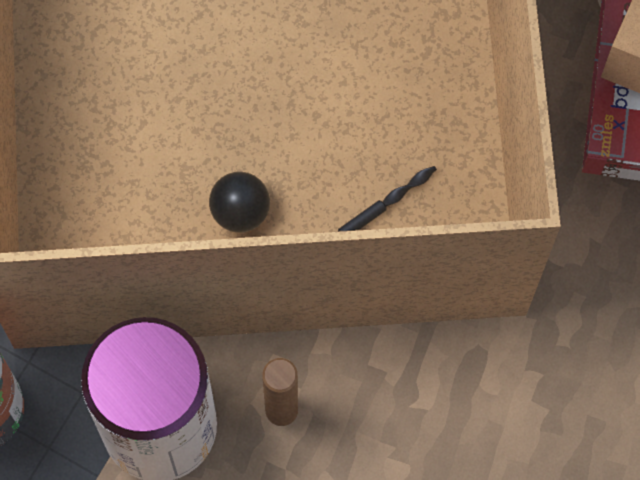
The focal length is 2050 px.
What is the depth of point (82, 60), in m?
1.248
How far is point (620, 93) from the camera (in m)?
1.183
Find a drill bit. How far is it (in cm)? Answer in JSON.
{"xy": [387, 201], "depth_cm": 121.5}
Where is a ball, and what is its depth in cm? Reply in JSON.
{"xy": [239, 202], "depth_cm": 118.4}
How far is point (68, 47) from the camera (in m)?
1.250
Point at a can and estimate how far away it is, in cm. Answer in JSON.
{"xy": [150, 398], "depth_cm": 106.3}
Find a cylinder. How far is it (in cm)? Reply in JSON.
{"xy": [280, 391], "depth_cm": 110.1}
